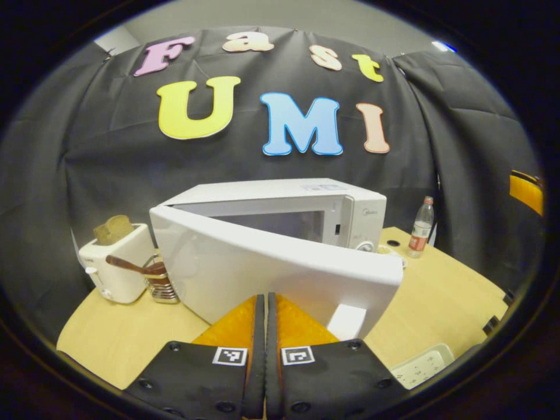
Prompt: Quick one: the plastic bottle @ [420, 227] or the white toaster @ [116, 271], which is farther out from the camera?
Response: The plastic bottle

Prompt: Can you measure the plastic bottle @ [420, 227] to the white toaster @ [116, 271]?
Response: 0.892 meters

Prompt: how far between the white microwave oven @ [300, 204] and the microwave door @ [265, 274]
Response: 0.198 meters

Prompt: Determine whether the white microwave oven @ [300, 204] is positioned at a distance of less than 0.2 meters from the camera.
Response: No

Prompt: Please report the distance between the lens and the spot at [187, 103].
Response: 0.568 meters

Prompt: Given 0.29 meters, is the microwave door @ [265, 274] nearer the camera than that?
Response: Yes

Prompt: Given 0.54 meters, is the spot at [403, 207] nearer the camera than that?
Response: No

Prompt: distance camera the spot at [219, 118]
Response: 0.621 meters

